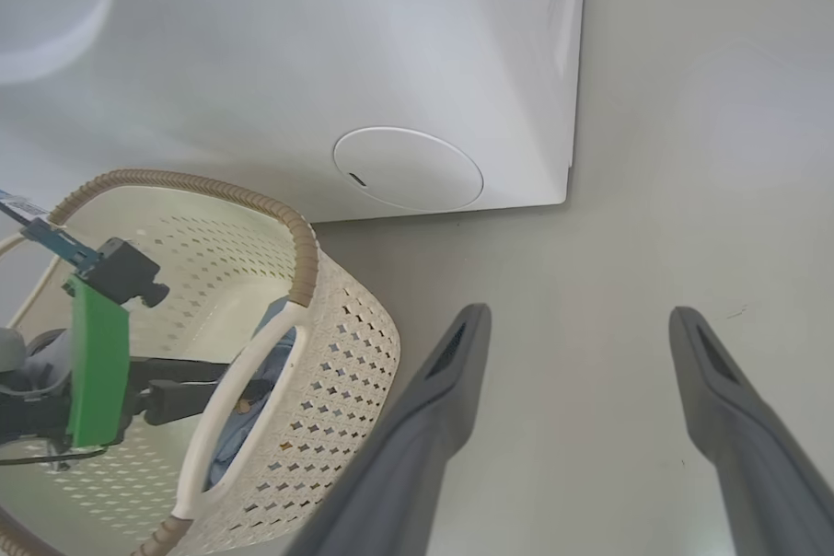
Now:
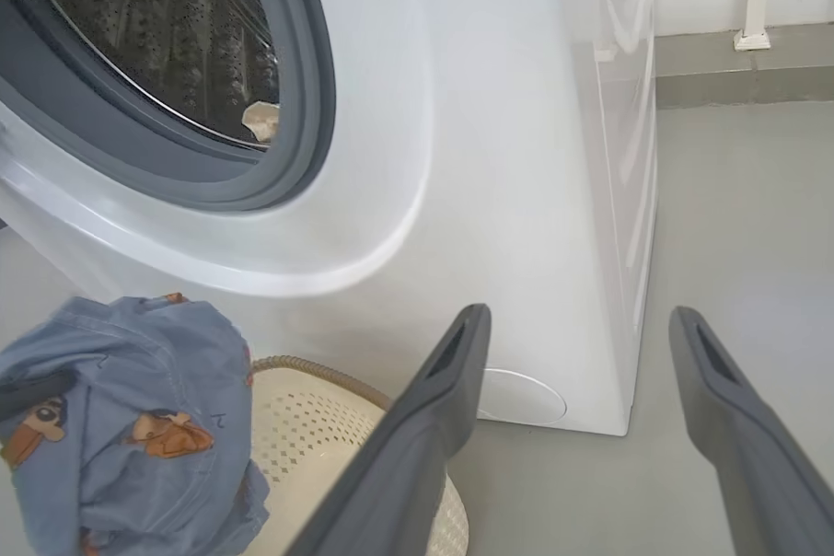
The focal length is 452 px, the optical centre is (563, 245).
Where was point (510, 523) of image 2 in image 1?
[443, 317]
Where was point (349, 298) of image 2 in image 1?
[127, 61]
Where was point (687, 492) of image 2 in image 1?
[636, 252]
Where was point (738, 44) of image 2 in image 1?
out of view
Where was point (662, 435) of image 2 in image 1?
[605, 200]
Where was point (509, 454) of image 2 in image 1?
[434, 250]
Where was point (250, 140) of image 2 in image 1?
out of view
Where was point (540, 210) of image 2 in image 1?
out of view
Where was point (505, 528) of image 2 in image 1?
[438, 323]
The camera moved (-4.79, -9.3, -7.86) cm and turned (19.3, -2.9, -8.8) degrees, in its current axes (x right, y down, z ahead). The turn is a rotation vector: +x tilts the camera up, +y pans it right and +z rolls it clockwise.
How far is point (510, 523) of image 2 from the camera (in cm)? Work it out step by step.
Same point in image 1: (443, 317)
Lens distortion: small
Corrected for the turn = (443, 317) rotated by (-19.3, 2.9, 8.8) degrees = (432, 465)
Parallax in x = 432 - 510 = -78 px
Pixels from centre = 432 - 563 = -131 px
Depth = (focal length × move right - pixels from centre × move ahead) / parallax = (452 × (-4.79) - (-131) × (-7.86)) / (-78) = (-2165.08 - 1029.66) / (-78) = -3194.74 / (-78) = 41.0 cm
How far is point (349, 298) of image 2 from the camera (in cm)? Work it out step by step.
Same point in image 1: (127, 61)
Lens distortion: too large to triangulate
Estimated depth ≈ 35.5 cm
